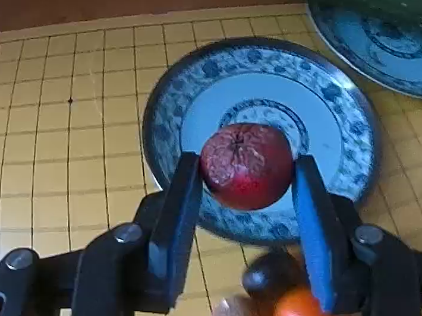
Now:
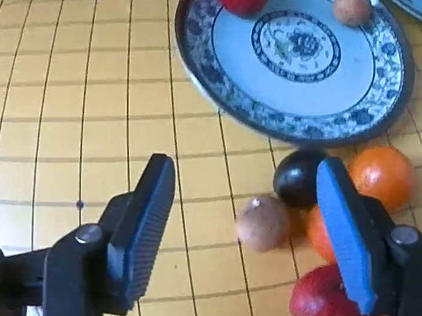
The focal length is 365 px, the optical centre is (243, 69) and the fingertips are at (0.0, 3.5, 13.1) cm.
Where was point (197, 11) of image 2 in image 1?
[164, 114]
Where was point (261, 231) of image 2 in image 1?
out of view
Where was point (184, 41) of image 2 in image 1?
[152, 149]
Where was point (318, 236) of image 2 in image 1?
out of view
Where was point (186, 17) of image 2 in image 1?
[154, 122]
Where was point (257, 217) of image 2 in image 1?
out of view
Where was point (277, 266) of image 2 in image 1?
out of view
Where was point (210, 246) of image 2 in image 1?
out of view
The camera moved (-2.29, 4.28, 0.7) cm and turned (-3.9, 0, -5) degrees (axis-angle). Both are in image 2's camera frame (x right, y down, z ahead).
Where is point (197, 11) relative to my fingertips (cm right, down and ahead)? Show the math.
In image 1: (164, 114)
Lens distortion: small
Corrected for the turn = (164, 114) rotated by (3.9, 0, 5) degrees = (162, 82)
Shift in y = 82 - 11 = 71 px
Pixels from centre = 82 - 69 = 13 px
Depth = (focal length · move down - pixels from centre · move ahead) / shift = (365 · 4.28 - 13 · 0.7) / 71 = (1562.2 - 9.1) / 71 = 1553.1 / 71 = 21.9 cm
Right of the camera = (x - centre x) · depth / focal length = (197 - 243) · 21.9 / 365 = -2.8 cm
Down from the camera = (y - centre y) · depth / focal length = (11 - 69) · 21.9 / 365 = -3.5 cm
From the fingertips = (right, down, depth) - fingertips = (-2.8, -3.5, 21.9) - (0.0, 3.5, 13.1) = (-2.8, -7.0, 8.8) cm
Would closing now pinch that exact spot? no
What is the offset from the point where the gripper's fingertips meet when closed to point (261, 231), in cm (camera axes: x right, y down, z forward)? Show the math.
In image 1: out of view, so can't triangulate
Depth by eye ≈ 13.6 cm
Right of the camera ≈ 0.7 cm
Down from the camera ≈ 6.5 cm
From the fingertips = (right, down, depth) - fingertips = (0.7, 6.5, 13.6) - (0.0, 3.5, 13.1) = (0.7, 3.0, 0.5) cm
Would closing now pinch that exact spot? no
